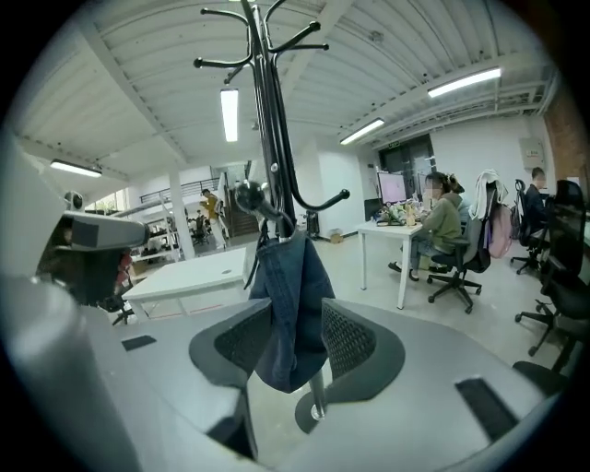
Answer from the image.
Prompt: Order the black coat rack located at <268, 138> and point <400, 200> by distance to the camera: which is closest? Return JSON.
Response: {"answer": "black coat rack located at <268, 138>"}

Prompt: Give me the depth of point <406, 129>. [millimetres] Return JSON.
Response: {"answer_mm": 2618}

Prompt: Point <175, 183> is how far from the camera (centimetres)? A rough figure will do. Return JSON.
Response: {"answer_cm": 291}

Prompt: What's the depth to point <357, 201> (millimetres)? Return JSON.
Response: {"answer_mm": 3727}

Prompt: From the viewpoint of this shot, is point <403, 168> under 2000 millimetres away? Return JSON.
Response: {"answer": false}

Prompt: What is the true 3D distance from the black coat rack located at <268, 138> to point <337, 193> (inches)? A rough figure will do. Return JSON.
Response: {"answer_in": 143}

